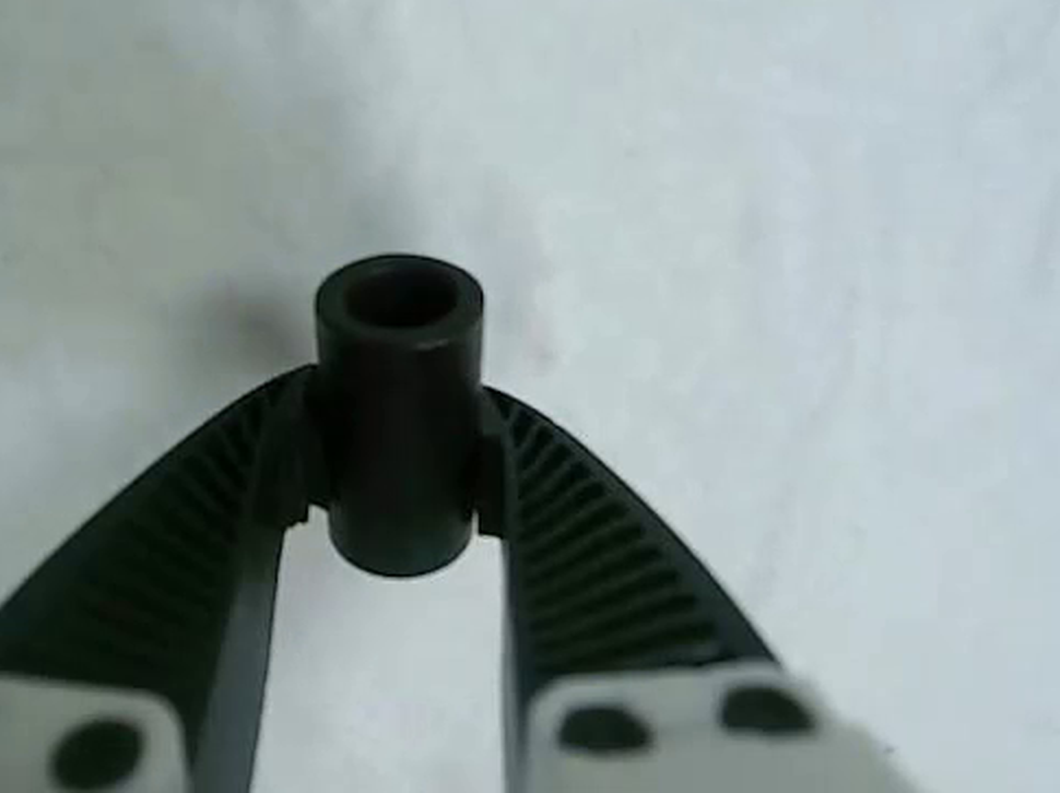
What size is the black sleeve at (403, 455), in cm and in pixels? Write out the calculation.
Actual size ≈ 4.1 cm
Opposite edges: (403, 254), (403, 575)
Size in pixels = 575 − 254 = 321 px
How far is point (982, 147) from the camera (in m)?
0.141
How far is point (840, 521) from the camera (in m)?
0.150
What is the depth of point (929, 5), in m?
0.137
